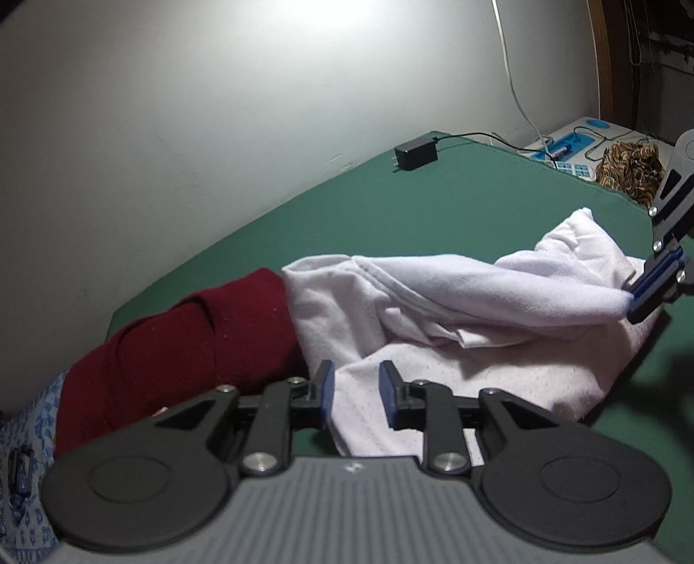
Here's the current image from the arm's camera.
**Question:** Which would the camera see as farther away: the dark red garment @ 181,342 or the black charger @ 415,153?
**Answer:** black charger

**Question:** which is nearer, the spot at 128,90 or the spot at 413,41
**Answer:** spot at 128,90

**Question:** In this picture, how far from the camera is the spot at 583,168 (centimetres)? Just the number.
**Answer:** 56.9

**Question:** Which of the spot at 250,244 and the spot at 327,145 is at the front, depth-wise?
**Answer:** spot at 250,244

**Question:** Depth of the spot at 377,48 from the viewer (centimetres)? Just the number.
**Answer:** 51.5

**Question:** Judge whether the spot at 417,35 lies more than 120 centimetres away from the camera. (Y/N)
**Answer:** N.

